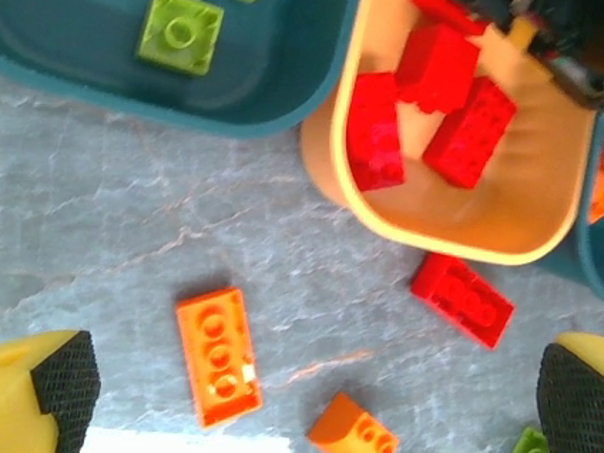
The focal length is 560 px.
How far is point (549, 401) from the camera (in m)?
0.090
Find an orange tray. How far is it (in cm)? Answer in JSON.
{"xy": [489, 235], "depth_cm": 32.2}
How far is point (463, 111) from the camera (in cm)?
33.6
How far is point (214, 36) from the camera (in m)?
0.263
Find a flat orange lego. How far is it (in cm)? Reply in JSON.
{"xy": [218, 356], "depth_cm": 28.3}
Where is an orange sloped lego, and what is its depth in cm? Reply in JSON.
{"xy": [353, 435], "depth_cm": 29.5}
